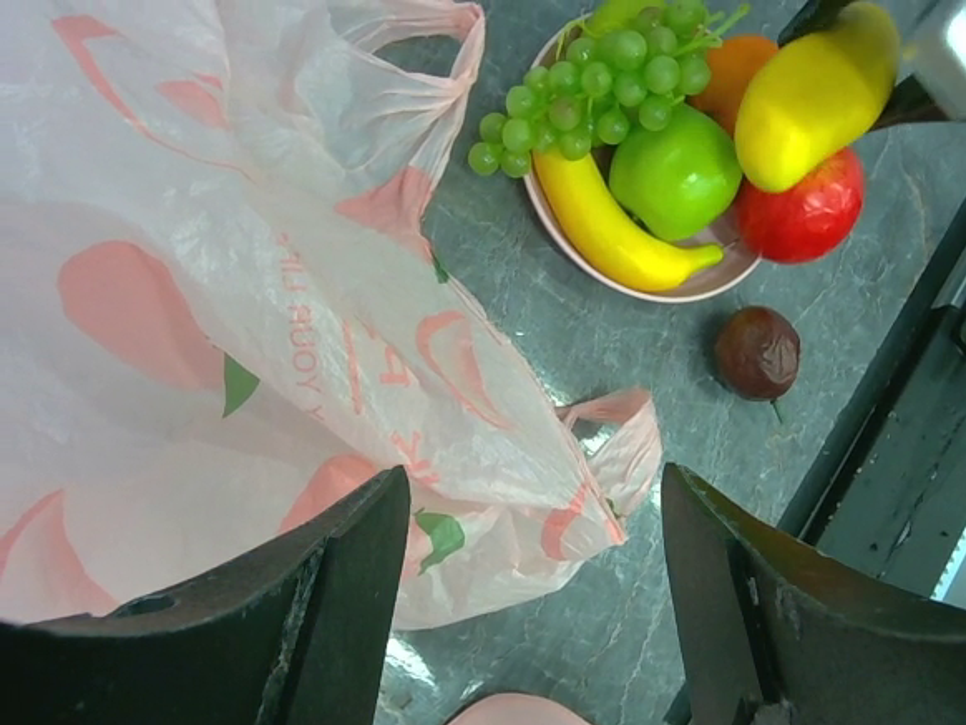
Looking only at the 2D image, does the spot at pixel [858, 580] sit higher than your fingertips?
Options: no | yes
no
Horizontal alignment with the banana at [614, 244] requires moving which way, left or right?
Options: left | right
right
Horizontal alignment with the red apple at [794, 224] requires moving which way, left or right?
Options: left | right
right
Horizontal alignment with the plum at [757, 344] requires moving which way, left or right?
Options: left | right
right
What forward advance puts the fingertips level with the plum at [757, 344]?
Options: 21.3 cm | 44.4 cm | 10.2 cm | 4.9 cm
21.3 cm
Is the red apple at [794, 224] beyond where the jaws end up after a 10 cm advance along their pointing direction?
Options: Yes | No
Yes
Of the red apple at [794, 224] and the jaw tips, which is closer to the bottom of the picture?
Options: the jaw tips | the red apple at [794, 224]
the jaw tips
